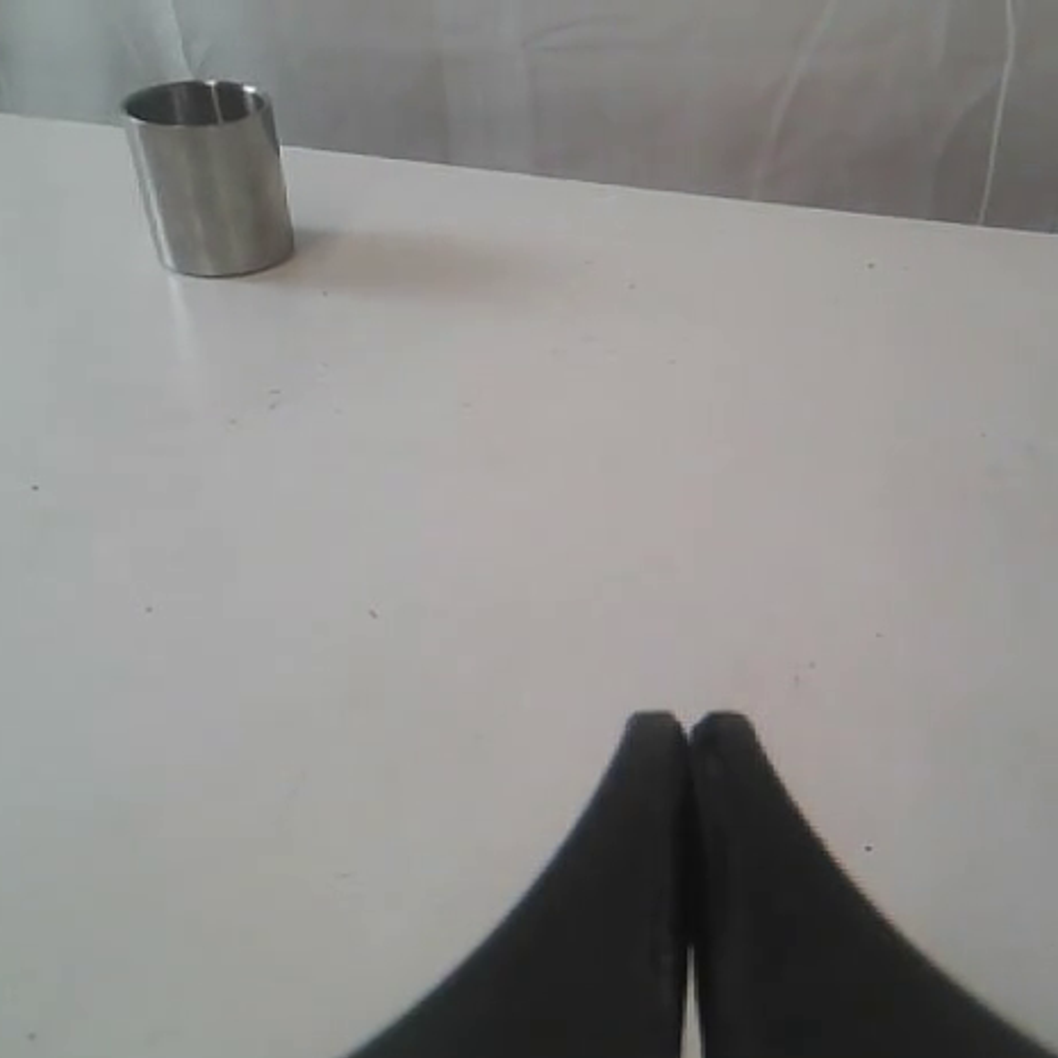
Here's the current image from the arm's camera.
Input: How wide is the straight steel cup where the fingers would close on it?
Output: 6.8 centimetres
Input: How long would the straight steel cup be if I held it up to a ruler?
Output: 10.9 centimetres
